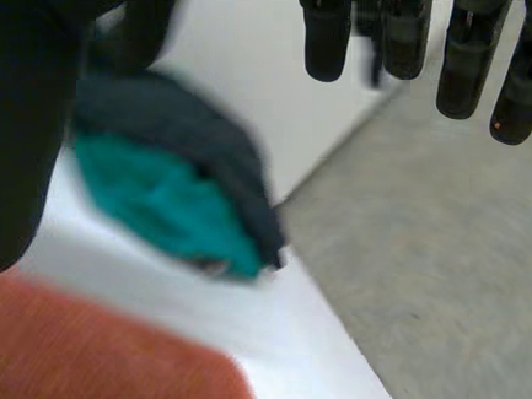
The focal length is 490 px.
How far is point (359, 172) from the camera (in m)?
0.875
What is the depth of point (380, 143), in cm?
86.9
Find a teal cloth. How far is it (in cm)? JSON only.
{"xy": [141, 185], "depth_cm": 45.1}
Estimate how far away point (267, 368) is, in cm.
45.7
